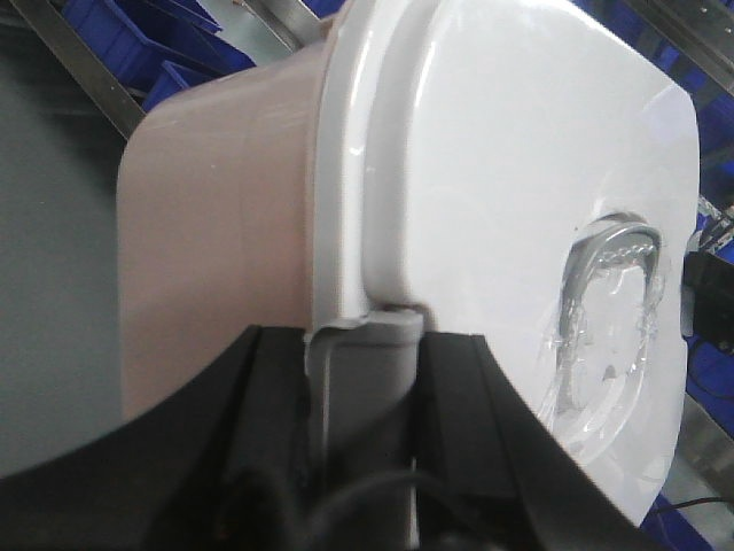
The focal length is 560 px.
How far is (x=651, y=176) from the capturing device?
227mm

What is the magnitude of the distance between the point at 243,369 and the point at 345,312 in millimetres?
28

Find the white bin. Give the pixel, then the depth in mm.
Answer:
(231, 207), 135 mm

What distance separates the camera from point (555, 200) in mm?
166

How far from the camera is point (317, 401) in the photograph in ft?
0.330

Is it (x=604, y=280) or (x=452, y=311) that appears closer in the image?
(x=452, y=311)

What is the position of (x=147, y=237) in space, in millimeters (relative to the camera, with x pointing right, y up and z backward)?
(-60, 4, -162)

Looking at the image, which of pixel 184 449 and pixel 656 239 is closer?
pixel 184 449

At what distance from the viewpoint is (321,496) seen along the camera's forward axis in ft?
0.342

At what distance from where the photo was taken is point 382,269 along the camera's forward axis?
0.382 feet

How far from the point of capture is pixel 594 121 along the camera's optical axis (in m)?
0.176

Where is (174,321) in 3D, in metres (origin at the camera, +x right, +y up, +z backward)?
(-0.050, -0.020, -0.157)

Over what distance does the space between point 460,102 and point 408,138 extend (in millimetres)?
17

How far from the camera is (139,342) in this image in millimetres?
168

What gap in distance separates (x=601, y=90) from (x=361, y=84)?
9.9 centimetres

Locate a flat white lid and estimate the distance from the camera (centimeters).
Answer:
[516,172], 14.8 centimeters

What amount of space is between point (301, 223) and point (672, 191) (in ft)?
0.658

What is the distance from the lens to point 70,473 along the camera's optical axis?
0.208 ft

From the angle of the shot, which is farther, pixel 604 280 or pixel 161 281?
pixel 604 280
